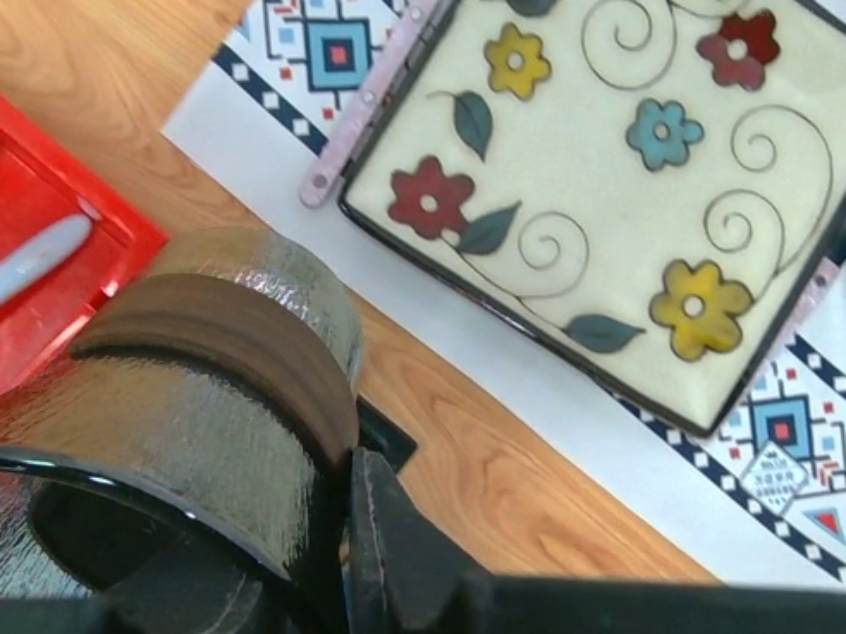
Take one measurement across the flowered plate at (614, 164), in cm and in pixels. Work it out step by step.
True size ~ 20.7 cm
Edges: (447, 26), (815, 258)
Apparent size = sqrt((815 - 447)**2 + (258 - 26)**2) = 435 px
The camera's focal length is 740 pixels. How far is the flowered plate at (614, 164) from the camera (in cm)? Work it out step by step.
Depth = focal length * true size / apparent size = 740 * 20.7 / 435 = 35.2 cm
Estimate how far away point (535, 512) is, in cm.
36.1
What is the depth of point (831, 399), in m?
0.373
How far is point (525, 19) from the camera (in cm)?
34.8
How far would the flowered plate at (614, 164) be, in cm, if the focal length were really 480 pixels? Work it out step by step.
Depth = focal length * true size / apparent size = 480 * 20.7 / 435 = 22.8 cm
